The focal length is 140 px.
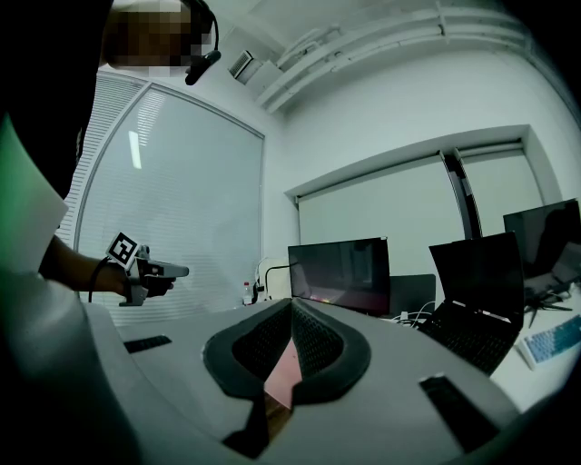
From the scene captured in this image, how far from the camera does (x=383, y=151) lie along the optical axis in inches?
29.77

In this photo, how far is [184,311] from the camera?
23.10 inches

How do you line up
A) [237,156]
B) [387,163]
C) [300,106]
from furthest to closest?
[300,106] > [237,156] > [387,163]

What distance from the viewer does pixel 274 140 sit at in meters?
1.364

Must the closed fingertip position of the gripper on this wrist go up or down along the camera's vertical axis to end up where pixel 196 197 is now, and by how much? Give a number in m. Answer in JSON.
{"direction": "up", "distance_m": 0.261}

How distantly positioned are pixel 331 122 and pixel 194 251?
1.518m

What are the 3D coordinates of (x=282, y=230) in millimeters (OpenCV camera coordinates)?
(-97, -3, 1256)

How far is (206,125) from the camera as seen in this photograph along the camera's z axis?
0.816m

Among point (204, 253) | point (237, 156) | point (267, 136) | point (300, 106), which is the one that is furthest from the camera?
point (300, 106)

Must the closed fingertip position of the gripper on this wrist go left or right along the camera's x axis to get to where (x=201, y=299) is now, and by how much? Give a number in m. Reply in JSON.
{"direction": "left", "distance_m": 0.537}

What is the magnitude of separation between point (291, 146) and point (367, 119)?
81.5 cm

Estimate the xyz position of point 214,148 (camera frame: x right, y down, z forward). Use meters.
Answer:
(-0.594, -0.621, 0.865)

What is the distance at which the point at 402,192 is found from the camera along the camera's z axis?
78.5 cm

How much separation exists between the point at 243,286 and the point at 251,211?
1.873 feet

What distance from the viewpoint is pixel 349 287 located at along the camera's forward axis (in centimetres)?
65.0

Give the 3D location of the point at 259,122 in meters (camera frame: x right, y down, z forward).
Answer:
(-0.363, -1.154, 1.218)

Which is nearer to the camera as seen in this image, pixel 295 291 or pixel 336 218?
pixel 295 291

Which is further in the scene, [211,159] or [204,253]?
[211,159]

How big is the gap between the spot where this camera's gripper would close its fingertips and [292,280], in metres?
0.855

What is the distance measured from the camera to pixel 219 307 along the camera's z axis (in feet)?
2.424

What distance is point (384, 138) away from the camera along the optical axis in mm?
752

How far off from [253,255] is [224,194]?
493 millimetres

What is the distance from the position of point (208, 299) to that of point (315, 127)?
67.13 inches

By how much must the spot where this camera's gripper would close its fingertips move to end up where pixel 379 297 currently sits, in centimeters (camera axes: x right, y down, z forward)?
(41.0, 25.9, 43.6)

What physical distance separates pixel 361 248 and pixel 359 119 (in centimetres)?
106.1

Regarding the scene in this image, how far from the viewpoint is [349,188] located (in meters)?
1.054

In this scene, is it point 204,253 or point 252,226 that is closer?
point 204,253
